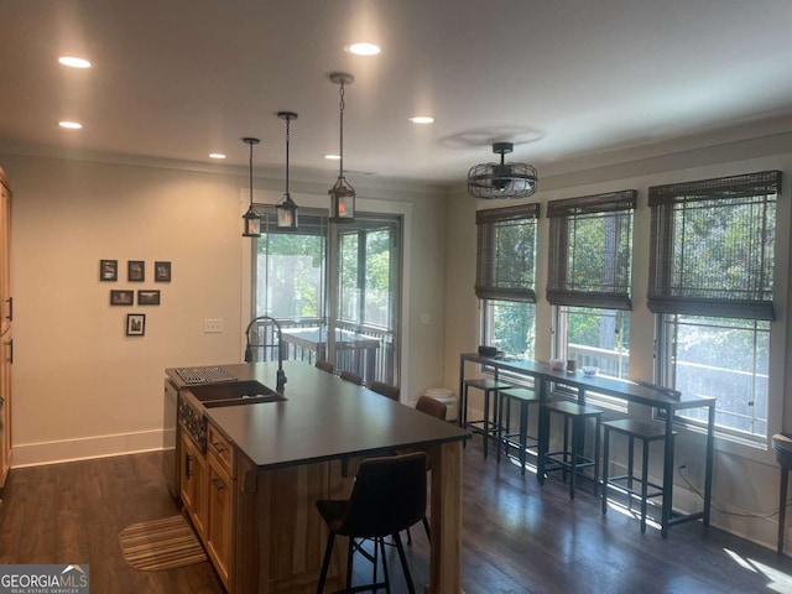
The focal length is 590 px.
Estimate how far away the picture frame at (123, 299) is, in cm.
502.7
